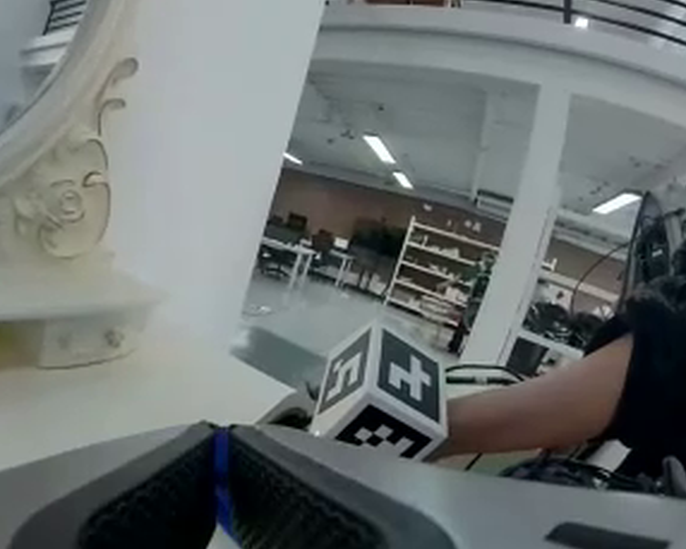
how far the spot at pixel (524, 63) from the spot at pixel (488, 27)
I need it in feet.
1.2 ft.
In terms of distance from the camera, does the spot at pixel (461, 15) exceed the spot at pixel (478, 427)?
Yes.
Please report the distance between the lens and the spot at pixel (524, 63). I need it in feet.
7.5 ft.
